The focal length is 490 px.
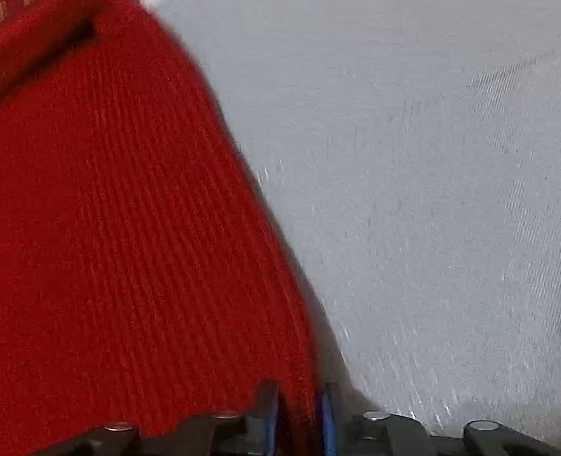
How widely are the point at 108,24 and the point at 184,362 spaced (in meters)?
0.254

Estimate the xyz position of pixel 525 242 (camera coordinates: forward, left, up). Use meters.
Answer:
(0.175, -0.095, -0.004)

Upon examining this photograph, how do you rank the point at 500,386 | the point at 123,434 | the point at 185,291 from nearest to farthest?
the point at 123,434, the point at 500,386, the point at 185,291

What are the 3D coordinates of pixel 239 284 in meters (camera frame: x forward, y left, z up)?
(0.176, 0.015, -0.020)

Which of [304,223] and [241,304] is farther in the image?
[304,223]

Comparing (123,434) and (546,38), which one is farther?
(546,38)

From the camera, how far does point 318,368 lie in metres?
0.157

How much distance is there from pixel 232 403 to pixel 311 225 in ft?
0.277

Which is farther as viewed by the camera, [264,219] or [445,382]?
[264,219]

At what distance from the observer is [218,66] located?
0.898ft

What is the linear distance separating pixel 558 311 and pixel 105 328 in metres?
0.175

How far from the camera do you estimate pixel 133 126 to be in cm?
23.1

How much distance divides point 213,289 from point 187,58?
0.159 metres

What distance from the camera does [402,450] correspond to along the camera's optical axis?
7.9 centimetres

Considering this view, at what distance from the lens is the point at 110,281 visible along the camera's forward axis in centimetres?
19.1

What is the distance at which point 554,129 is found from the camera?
0.625 ft

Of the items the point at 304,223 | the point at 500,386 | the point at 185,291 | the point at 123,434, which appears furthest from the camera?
the point at 304,223

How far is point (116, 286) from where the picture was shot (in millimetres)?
190

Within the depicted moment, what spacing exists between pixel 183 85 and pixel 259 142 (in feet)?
0.182

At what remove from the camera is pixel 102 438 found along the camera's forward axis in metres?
0.082

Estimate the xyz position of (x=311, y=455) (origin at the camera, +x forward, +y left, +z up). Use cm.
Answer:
(13.8, -0.9, -6.9)

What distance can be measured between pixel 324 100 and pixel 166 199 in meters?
0.093

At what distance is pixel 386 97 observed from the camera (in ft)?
0.741
